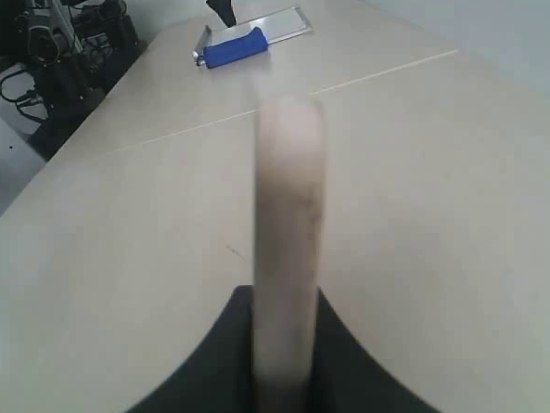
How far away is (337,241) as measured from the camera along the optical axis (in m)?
0.40

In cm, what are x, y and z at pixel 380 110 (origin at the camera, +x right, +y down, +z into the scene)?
(13.9, -12.5, 59.7)

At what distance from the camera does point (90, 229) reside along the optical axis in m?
0.54

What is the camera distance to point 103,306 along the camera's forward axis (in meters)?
0.41

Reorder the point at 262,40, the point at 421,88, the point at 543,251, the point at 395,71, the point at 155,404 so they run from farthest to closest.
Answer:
the point at 262,40
the point at 395,71
the point at 421,88
the point at 543,251
the point at 155,404

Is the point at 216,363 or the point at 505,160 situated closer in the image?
the point at 216,363

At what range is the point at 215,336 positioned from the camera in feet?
0.31

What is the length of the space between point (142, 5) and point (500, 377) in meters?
1.94

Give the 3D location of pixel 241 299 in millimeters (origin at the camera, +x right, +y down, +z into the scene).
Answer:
(-8, 23, 115)

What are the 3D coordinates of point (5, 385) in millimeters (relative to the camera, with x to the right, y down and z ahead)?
(-209, 139, 361)

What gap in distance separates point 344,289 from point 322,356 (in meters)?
0.27

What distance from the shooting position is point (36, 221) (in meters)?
0.61

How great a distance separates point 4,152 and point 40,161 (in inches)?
3.56

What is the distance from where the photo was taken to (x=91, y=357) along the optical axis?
361mm

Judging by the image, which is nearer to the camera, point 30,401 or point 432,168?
point 30,401

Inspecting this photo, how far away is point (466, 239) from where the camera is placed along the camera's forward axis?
356mm

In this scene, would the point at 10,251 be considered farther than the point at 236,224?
Yes

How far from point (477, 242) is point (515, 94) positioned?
27.1 cm

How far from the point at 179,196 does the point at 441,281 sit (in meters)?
0.33

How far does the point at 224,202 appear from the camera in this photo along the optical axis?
50.7 centimetres

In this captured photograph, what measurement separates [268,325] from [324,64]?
2.651ft

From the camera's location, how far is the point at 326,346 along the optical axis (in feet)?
0.29

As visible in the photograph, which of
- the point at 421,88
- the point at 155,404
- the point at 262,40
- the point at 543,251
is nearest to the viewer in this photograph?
the point at 155,404
